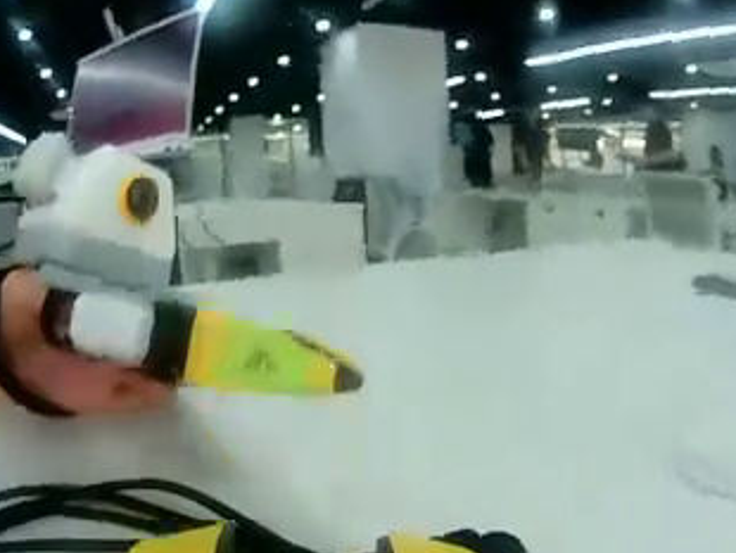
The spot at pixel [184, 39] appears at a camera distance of 69.6 cm.
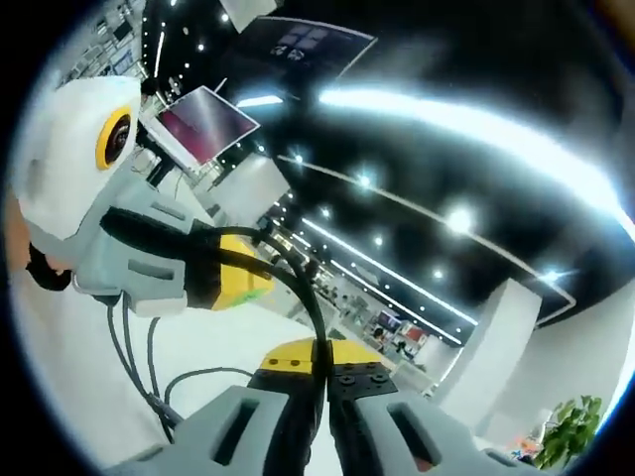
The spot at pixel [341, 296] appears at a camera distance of 502.1 cm.
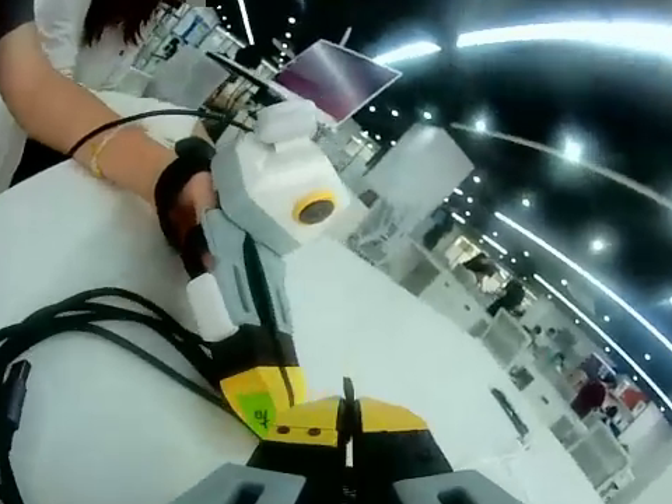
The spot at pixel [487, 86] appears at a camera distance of 275.5 cm.
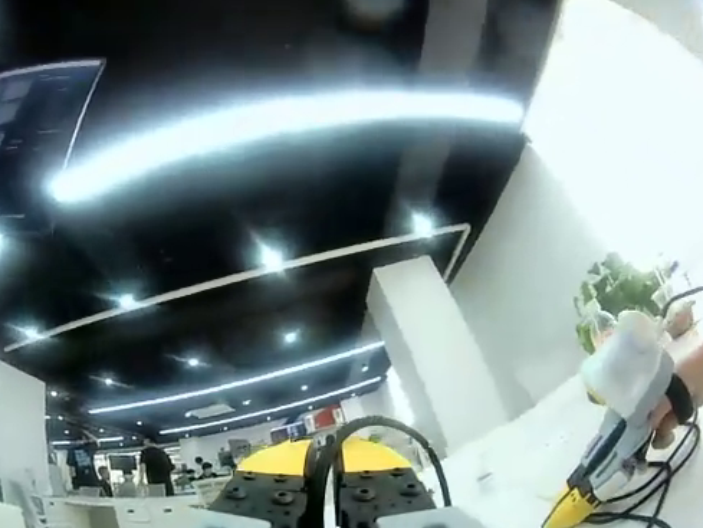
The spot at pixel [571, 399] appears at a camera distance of 66.4 cm.
